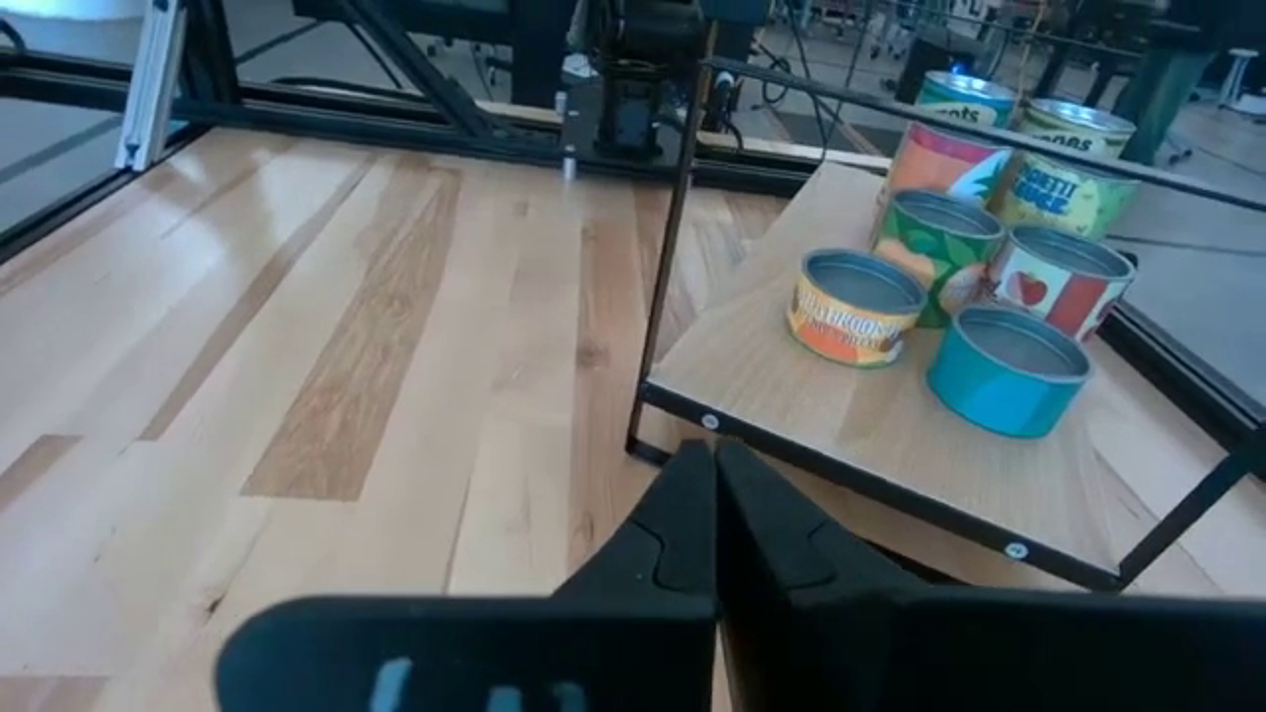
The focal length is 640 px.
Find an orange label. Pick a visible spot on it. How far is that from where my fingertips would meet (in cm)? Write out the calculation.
Where the fingertips would meet: at (705, 467), depth ≈ 10.9 cm
Orange label: at (845, 333), depth ≈ 31.5 cm
Ahead = object depth - fingertip depth = 31.5 - 10.9 = 20.6 cm
Right of the fingertips ≈ 8.9 cm
Down from the fingertips ≈ -3.1 cm
Total distance = sqrt(ahead^2 + right^2 + down^2) = sqrt(20.6^2 + 8.9^2 + (-3.1)^2) = 22.7 cm
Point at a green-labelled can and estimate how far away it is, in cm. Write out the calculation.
Location: (964, 97)
Edges: (922, 85), (1011, 111)
Span in pixels = sqrt((1011 - 922)^2 + (111 - 85)^2) = 93 px
Real span ≈ 6.4 cm
Depth = focal length * real span / span in pixels = 640 * 6.4 / 93 = 44.0 cm
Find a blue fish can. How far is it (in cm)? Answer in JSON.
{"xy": [1009, 374], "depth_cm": 28.2}
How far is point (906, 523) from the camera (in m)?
0.30
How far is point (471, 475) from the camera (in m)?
0.29
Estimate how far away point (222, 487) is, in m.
0.26
